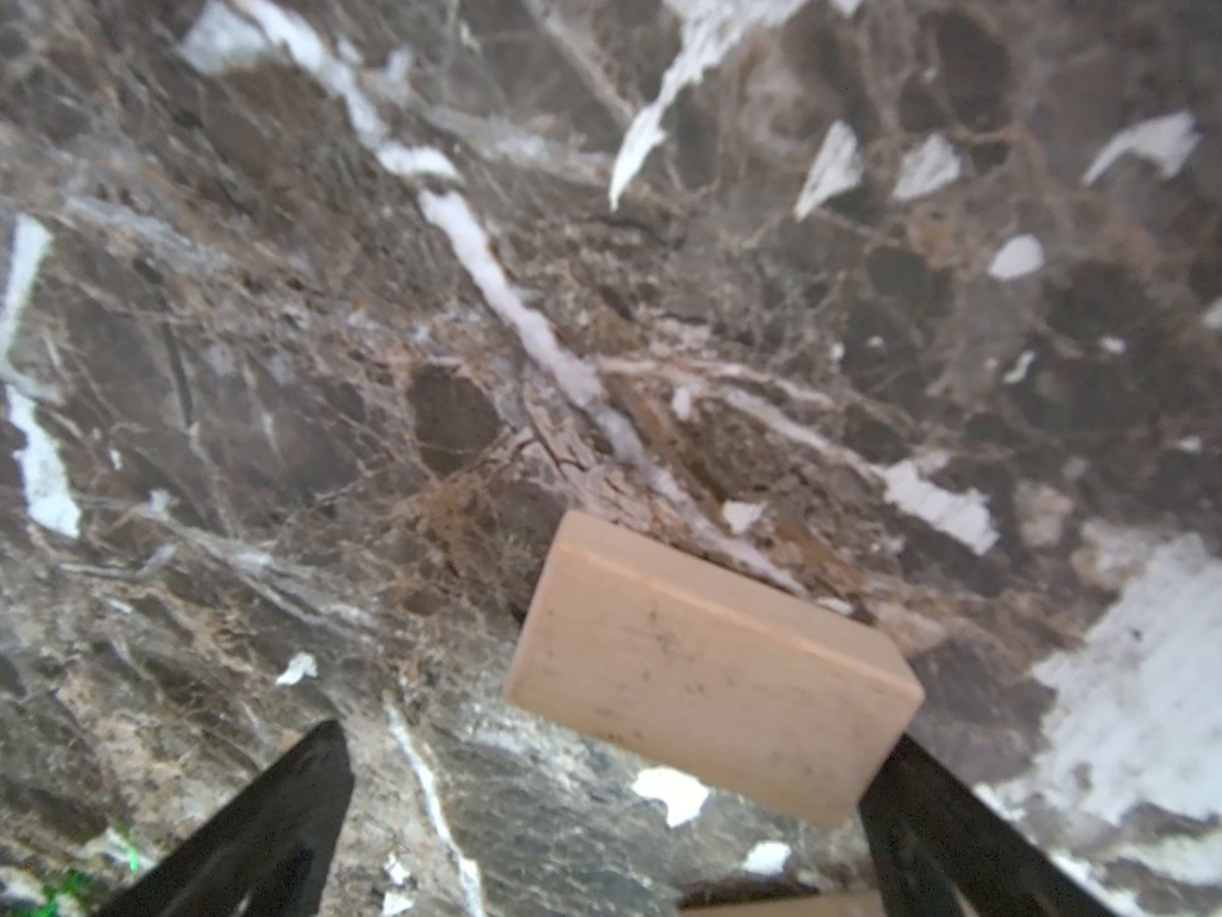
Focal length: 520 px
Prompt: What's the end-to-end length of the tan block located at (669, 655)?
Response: 6.0 cm

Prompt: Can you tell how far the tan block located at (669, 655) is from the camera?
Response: 7.9 cm

